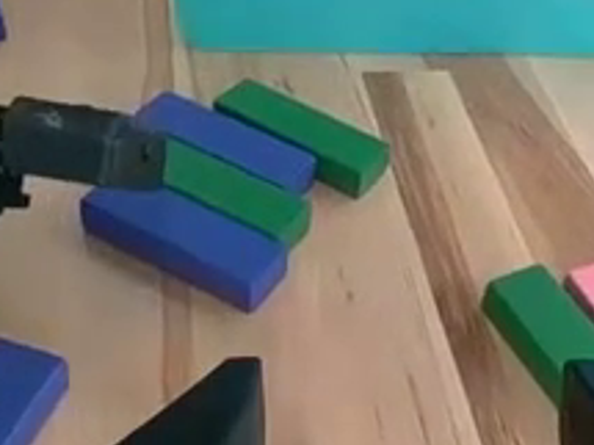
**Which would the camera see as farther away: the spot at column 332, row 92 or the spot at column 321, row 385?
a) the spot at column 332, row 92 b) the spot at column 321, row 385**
a) the spot at column 332, row 92

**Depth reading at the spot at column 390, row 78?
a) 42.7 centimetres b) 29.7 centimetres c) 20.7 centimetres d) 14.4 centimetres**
a) 42.7 centimetres

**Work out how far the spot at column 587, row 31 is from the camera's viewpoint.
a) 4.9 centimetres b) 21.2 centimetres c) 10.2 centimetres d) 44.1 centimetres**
d) 44.1 centimetres

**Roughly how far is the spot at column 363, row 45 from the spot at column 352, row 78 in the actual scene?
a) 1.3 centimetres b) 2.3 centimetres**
b) 2.3 centimetres

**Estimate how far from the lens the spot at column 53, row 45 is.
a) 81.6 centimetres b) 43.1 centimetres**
b) 43.1 centimetres

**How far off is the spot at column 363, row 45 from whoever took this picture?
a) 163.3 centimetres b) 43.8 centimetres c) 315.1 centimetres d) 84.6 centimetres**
b) 43.8 centimetres

